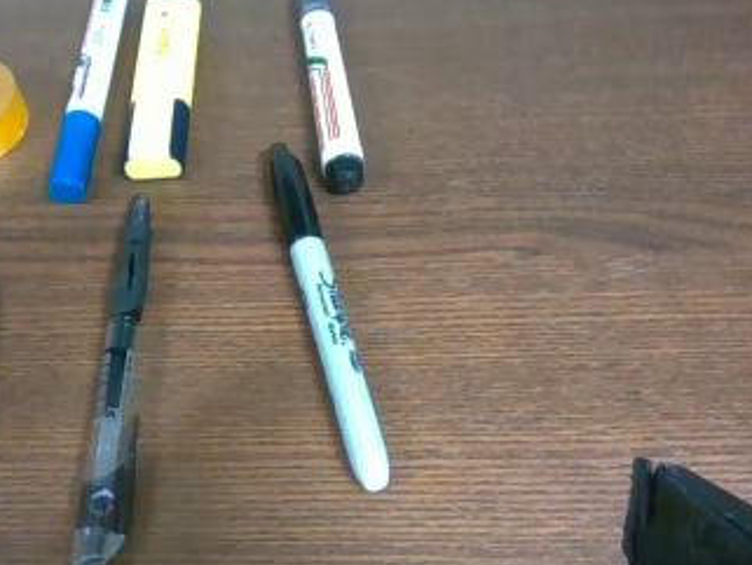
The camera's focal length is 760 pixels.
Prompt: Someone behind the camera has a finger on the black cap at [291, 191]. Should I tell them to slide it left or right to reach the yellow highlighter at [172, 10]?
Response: left

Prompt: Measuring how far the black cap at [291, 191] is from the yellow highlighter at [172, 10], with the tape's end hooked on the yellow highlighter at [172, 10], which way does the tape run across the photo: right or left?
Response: right

